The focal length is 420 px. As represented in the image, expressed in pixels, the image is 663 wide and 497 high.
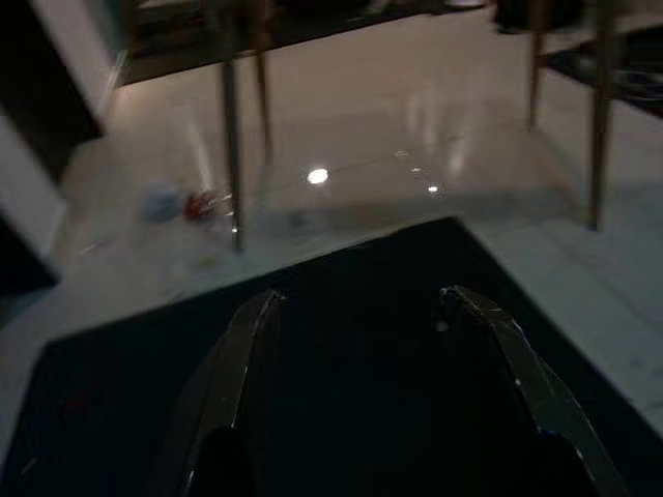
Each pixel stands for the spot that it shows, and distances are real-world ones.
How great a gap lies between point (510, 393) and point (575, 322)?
1046 millimetres

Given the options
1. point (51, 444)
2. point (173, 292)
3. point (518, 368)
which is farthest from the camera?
point (173, 292)

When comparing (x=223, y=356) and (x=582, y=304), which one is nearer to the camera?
(x=223, y=356)

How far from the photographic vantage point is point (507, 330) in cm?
8.7

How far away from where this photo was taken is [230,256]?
4.113 ft

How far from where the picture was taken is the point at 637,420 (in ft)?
2.691

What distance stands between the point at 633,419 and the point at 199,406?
100.6 cm

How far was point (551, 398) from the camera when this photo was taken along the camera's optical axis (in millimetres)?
72

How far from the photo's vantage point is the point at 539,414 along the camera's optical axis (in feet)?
0.225

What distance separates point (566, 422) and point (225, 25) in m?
1.053

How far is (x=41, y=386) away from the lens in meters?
0.981

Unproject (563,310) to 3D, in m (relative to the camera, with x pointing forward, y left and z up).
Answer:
(0.999, -0.531, -0.150)

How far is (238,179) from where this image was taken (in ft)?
3.775

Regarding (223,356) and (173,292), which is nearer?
(223,356)

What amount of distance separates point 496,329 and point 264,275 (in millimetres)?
1111

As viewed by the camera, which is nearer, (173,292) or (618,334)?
(618,334)

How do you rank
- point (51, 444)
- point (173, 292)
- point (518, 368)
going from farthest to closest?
1. point (173, 292)
2. point (51, 444)
3. point (518, 368)

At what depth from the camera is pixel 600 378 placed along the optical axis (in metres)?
0.880

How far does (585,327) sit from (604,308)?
0.079 meters

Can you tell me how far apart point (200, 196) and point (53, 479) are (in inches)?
35.07

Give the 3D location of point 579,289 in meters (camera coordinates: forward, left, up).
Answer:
(1.036, -0.591, -0.105)

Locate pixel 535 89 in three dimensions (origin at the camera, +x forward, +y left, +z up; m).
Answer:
(1.496, -0.696, 0.551)

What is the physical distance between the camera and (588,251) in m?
1.122
